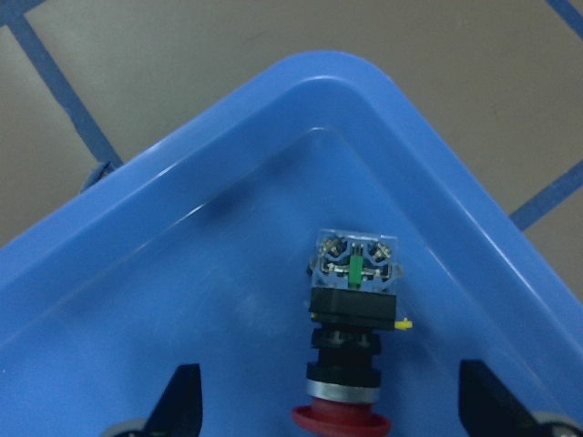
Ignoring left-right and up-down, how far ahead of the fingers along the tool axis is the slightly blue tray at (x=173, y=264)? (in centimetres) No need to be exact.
3 cm in the pointing direction.
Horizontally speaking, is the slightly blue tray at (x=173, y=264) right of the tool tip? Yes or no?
no
